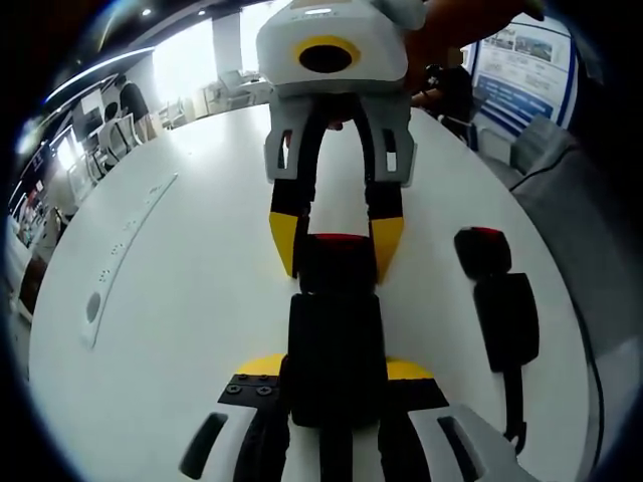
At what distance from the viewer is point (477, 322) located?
0.449ft

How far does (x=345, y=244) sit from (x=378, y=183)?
46 mm

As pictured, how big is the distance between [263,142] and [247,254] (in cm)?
25.5

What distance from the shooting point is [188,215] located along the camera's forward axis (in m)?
0.21

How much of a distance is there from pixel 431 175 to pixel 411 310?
20.7cm

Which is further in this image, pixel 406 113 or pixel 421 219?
pixel 421 219

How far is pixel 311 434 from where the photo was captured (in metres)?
0.10

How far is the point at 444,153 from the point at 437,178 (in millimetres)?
111

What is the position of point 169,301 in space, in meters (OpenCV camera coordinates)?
(-0.145, 0.039, 0.147)

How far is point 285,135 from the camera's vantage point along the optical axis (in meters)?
0.12

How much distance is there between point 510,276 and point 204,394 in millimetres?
246

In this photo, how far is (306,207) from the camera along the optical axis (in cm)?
14.1

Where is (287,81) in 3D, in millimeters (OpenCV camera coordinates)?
(-24, -96, 85)

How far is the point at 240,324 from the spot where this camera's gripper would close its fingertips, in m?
0.07

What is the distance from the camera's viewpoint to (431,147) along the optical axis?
1.052ft

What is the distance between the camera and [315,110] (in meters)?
0.11

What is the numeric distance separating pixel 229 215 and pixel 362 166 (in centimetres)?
17.8

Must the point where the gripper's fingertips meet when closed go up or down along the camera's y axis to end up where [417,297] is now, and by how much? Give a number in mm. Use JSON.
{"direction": "up", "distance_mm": 28}

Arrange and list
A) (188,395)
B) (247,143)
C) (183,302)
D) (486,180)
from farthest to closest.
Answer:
(247,143), (486,180), (183,302), (188,395)

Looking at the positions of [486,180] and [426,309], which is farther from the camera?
[486,180]

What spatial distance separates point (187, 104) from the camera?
2.20m

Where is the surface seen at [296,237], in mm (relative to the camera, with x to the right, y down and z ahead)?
(-24, -14, 142)

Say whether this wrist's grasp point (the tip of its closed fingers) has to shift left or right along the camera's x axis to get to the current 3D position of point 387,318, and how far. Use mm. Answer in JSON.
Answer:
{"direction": "right", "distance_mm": 36}

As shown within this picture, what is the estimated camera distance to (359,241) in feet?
0.47

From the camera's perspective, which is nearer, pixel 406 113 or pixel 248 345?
pixel 406 113

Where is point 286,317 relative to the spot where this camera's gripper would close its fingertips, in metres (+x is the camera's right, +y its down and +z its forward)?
(-0.035, -0.016, 0.029)

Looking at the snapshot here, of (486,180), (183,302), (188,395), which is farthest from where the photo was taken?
(486,180)
